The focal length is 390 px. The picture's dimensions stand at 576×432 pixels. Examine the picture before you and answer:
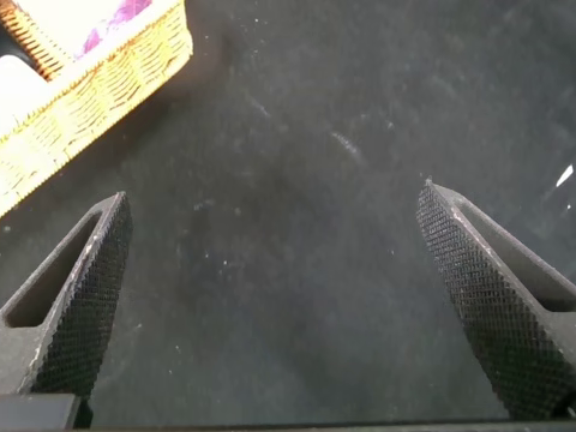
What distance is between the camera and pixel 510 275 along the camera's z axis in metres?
0.089

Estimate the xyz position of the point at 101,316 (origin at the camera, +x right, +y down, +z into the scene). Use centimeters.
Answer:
(-4.3, 2.3, 8.5)

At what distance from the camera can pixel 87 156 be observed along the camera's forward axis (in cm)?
25.2

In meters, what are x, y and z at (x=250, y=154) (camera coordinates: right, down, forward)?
(-0.027, -0.043, 0.270)

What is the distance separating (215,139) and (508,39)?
259 millimetres

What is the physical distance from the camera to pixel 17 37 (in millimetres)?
255

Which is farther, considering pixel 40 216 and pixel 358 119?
pixel 358 119

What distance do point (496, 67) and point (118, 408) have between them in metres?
0.367

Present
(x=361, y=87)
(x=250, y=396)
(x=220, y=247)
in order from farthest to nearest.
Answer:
(x=361, y=87) → (x=220, y=247) → (x=250, y=396)

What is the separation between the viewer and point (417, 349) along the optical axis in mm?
253

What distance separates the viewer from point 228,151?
267mm

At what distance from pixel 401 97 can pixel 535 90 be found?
11.2cm

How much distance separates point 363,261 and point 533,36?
0.250m

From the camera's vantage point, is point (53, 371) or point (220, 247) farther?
point (220, 247)

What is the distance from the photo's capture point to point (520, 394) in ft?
0.277

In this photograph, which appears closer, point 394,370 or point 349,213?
point 394,370

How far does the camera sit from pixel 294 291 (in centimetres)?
24.9

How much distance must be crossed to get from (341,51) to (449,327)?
0.704 feet

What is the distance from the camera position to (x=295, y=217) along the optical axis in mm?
262

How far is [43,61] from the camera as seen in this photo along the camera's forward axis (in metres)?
0.258

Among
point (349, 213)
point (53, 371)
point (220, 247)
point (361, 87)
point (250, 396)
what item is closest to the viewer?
point (53, 371)

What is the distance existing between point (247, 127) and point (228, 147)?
21 mm

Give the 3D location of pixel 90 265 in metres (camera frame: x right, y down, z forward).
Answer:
(-0.042, 0.011, 0.079)
